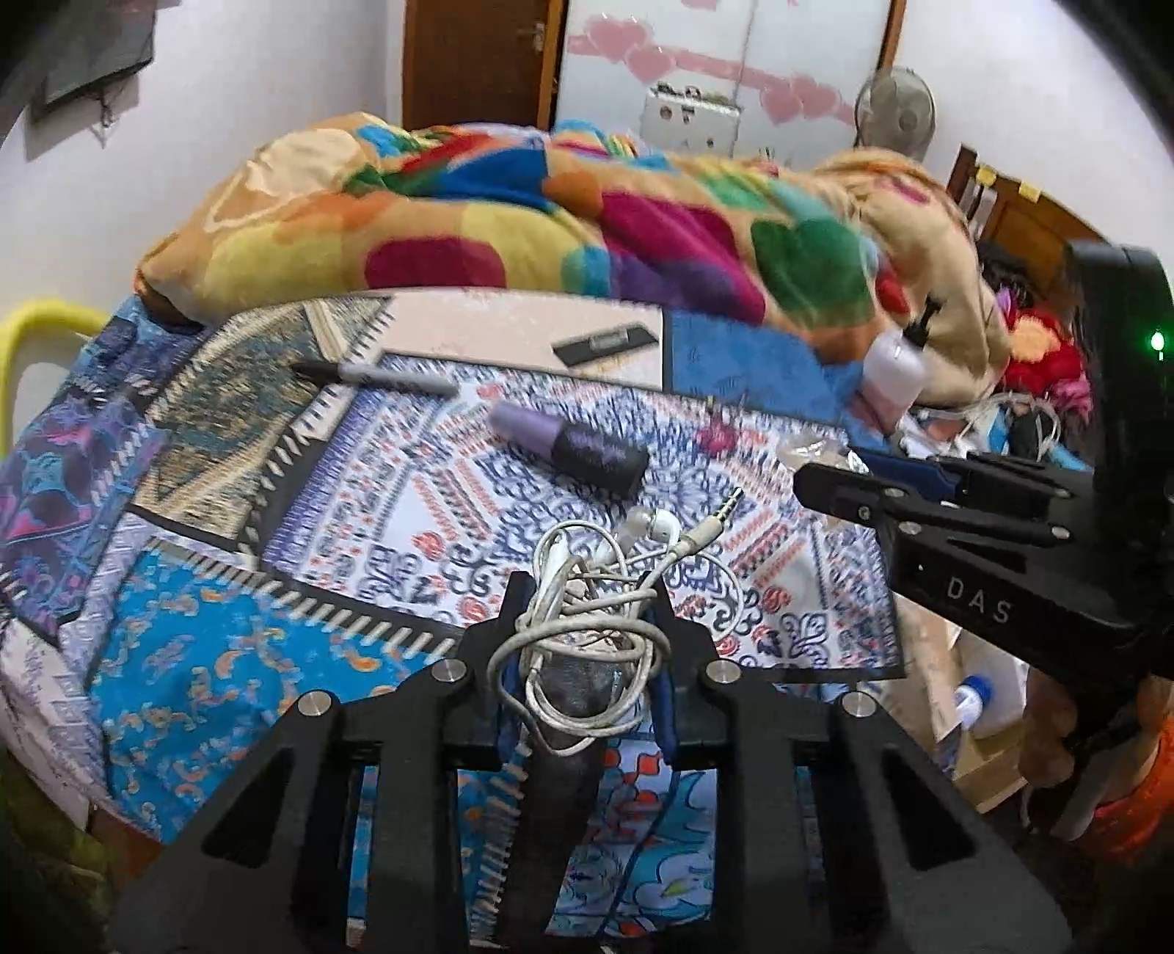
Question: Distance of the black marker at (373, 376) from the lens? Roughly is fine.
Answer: 26 cm

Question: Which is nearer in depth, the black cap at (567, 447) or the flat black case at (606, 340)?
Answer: the black cap

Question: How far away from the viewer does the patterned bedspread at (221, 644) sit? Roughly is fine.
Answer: 15 cm

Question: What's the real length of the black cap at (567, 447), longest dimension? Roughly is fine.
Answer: 5 cm

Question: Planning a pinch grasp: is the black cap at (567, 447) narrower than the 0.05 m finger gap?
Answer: yep

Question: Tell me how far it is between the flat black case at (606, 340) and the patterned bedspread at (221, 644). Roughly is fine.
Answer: 30 cm

